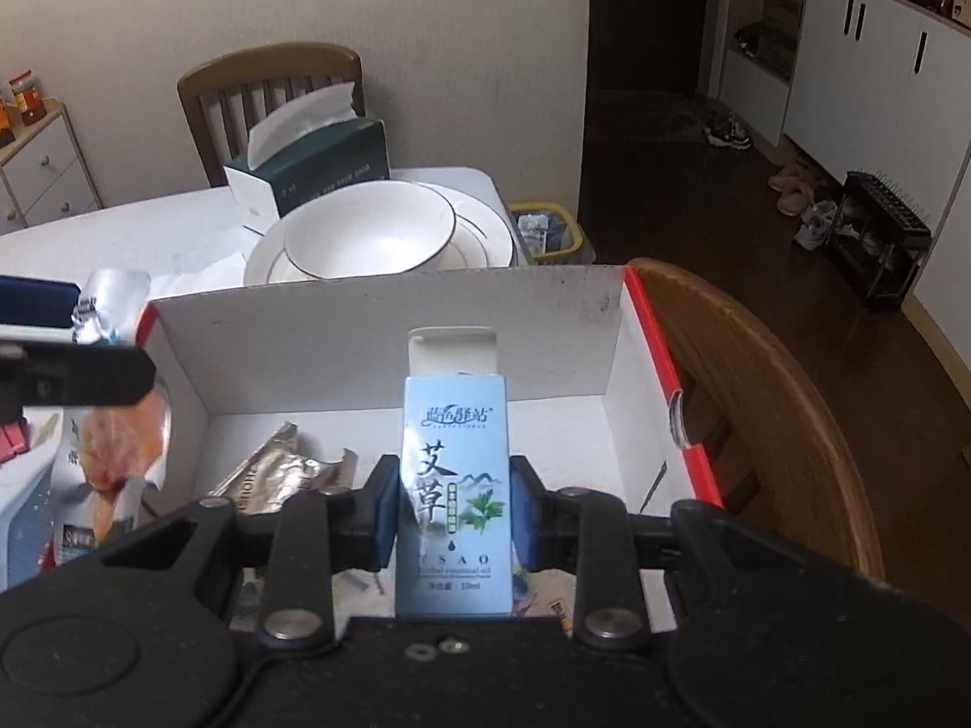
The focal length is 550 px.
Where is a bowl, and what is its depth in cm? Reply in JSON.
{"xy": [376, 228], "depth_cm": 39.2}
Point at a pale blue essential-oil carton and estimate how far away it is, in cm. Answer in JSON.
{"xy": [457, 488], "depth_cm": 13.2}
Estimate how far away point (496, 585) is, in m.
0.119
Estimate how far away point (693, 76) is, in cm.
262.5
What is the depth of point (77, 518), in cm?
14.3
